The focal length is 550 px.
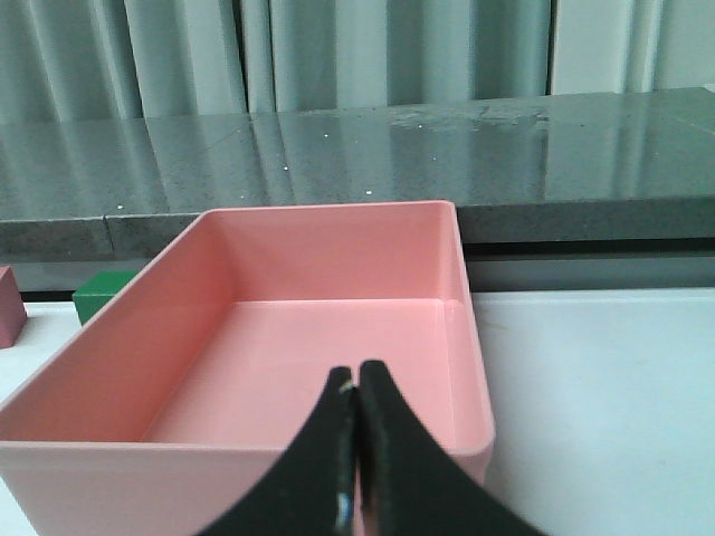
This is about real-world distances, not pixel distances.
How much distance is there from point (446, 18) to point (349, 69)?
206mm

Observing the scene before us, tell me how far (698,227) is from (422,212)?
0.25 metres

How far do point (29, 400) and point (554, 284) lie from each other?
45.2 centimetres

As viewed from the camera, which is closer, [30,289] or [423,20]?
[30,289]

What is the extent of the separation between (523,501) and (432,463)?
285 millimetres

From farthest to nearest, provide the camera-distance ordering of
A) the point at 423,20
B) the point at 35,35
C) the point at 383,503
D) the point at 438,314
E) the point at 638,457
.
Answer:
1. the point at 35,35
2. the point at 423,20
3. the point at 438,314
4. the point at 638,457
5. the point at 383,503

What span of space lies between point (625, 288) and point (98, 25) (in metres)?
1.05

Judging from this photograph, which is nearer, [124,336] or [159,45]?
[124,336]

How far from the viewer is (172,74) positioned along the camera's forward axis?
1.13 metres

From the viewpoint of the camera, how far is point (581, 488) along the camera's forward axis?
32.7cm

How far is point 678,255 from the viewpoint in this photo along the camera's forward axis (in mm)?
525

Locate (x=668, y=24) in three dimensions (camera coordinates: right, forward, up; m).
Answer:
(0.565, 0.996, 0.415)

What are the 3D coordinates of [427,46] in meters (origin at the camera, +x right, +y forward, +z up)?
(0.143, 1.080, 0.408)

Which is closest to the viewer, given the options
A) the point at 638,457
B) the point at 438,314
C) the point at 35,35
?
the point at 638,457

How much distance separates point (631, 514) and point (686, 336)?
208mm

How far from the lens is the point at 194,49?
3.555ft

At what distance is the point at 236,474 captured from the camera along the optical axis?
241mm

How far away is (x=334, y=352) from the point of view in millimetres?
466

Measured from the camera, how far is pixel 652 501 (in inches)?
12.43

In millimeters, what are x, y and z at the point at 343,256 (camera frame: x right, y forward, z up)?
(-10, 529, -1)

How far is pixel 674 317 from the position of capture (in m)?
0.49

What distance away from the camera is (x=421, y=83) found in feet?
3.66

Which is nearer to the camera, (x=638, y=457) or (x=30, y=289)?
(x=638, y=457)
